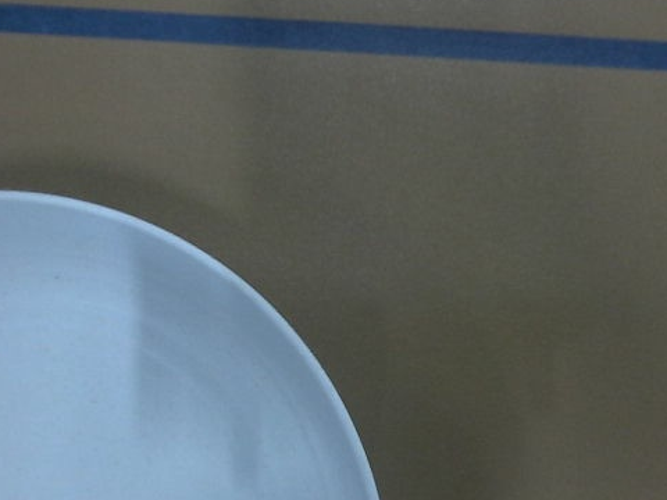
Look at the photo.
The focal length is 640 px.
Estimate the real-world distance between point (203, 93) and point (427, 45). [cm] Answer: 7.7 cm
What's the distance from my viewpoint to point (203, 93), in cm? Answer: 22.0 cm
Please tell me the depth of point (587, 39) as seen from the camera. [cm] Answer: 21.5 cm
